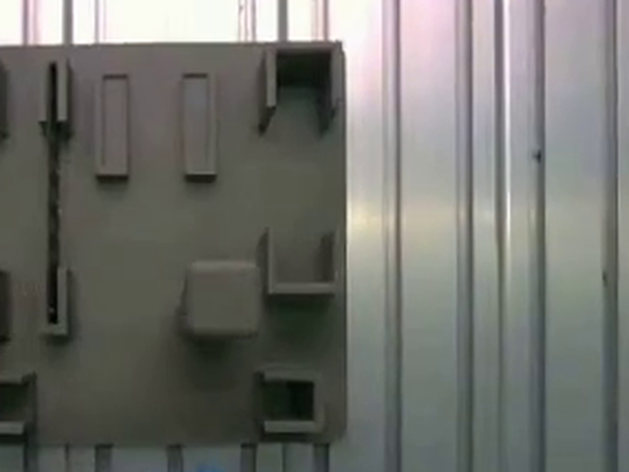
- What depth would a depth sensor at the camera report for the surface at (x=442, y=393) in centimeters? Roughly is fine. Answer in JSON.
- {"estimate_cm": 50}
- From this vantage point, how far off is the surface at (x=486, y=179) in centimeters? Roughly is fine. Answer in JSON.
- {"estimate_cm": 52}
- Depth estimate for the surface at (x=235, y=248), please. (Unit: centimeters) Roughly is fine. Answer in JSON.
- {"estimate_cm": 48}
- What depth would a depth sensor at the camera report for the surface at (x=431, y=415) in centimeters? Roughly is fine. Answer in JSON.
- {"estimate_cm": 49}
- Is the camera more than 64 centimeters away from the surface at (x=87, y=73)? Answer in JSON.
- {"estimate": false}
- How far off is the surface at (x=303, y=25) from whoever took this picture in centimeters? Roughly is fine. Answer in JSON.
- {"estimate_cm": 51}
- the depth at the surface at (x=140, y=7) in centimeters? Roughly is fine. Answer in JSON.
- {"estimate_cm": 50}
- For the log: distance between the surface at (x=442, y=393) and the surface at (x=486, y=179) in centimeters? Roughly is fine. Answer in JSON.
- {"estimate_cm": 12}
